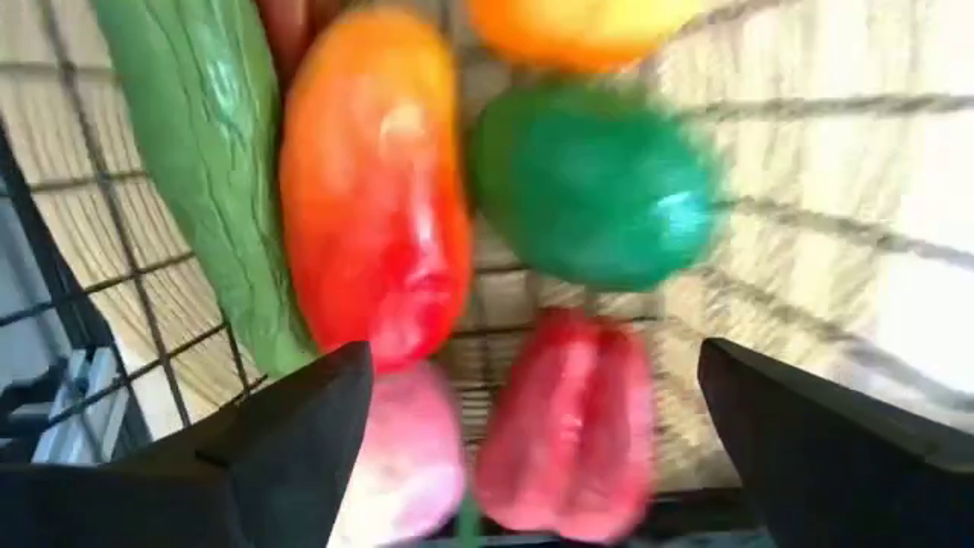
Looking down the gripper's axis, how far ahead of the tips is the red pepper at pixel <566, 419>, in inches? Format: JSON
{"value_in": 2.4}

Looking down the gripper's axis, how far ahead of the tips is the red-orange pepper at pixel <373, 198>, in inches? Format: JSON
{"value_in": 2.2}

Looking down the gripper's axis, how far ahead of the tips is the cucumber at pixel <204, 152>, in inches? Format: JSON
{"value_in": 2.4}

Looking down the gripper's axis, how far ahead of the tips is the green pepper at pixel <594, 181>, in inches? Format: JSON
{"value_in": 2.0}

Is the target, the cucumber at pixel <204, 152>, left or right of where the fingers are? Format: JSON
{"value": "left"}

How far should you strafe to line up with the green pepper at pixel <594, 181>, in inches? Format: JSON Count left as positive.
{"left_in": -0.7}

